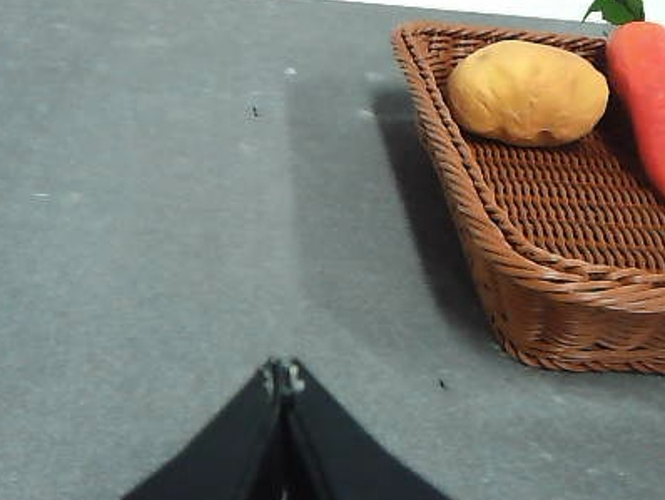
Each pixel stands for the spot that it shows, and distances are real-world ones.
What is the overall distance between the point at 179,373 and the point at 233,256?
8.3 cm

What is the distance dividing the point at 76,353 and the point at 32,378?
2.0 centimetres

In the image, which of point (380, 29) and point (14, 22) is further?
point (380, 29)

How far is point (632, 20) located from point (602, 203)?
166 mm

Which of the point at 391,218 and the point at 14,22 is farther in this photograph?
the point at 14,22

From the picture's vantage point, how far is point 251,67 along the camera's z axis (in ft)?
1.846

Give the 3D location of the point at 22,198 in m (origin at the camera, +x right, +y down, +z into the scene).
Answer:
(-0.157, -0.026, 0.375)

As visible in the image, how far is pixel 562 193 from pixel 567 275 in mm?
177

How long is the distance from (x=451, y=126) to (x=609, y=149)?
172 mm

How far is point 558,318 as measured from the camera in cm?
29.2

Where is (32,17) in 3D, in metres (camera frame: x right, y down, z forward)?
(-0.240, -0.186, 0.591)

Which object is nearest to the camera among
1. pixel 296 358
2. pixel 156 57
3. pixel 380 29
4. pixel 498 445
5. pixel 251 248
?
pixel 498 445

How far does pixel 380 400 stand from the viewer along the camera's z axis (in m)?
0.298

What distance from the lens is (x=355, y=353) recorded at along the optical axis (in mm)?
317

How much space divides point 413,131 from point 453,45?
2.44 inches

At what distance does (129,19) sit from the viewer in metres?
0.621

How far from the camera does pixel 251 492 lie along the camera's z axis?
9.5cm

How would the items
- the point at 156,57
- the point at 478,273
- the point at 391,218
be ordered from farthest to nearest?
the point at 156,57 > the point at 391,218 > the point at 478,273

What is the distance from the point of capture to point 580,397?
0.317 metres

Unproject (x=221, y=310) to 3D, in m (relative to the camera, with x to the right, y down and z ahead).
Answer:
(-0.048, 0.026, 0.327)

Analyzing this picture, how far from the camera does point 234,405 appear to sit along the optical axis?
4.34 inches

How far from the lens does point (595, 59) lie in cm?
50.2
